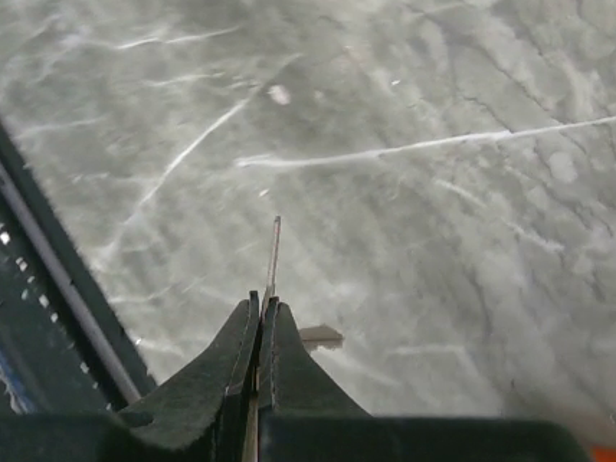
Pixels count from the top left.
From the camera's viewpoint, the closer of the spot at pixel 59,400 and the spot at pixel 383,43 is the spot at pixel 383,43.
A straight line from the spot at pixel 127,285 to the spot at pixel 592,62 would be 8.2 inches long.
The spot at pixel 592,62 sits 6.6 inches from the camera.
